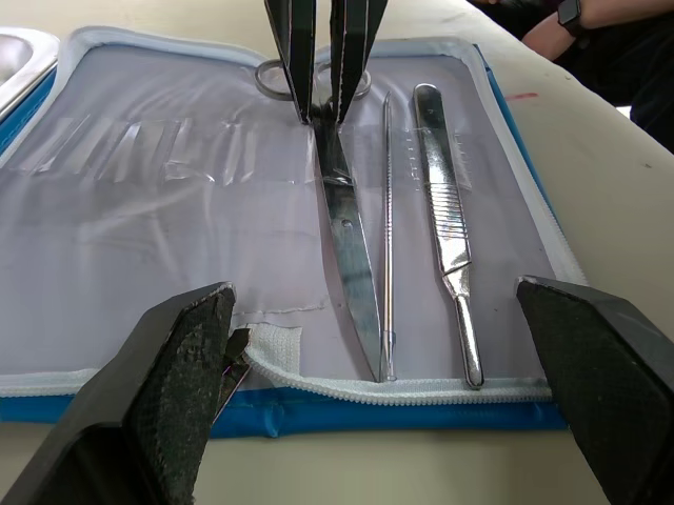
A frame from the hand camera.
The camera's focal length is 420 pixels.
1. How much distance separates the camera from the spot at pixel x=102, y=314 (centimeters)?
~10.5 cm
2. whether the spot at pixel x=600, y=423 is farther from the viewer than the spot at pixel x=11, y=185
No
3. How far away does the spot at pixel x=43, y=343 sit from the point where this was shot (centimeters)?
~9.8 cm
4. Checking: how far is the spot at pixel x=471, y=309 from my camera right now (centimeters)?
~10.6 cm
